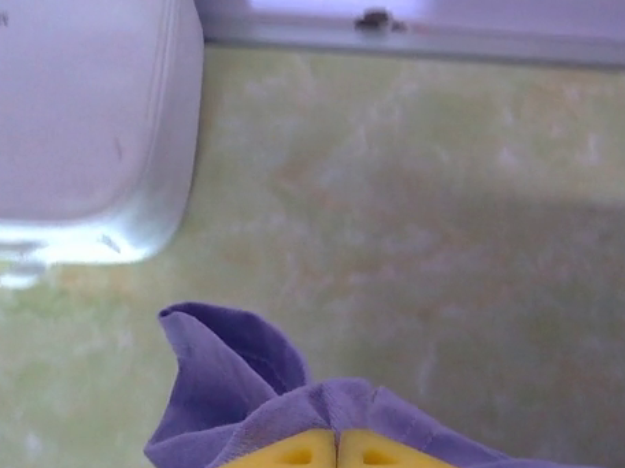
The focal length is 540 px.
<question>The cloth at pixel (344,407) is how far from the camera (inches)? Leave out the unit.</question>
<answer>3.9</answer>
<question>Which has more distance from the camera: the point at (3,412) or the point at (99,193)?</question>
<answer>point at (3,412)</answer>
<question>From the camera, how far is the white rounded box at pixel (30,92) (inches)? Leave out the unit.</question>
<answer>13.0</answer>
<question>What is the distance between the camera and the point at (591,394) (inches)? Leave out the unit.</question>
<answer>14.3</answer>
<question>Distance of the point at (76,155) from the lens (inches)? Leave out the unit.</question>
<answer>12.4</answer>
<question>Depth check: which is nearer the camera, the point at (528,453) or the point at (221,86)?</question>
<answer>point at (528,453)</answer>
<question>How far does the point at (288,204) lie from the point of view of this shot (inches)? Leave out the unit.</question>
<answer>15.9</answer>
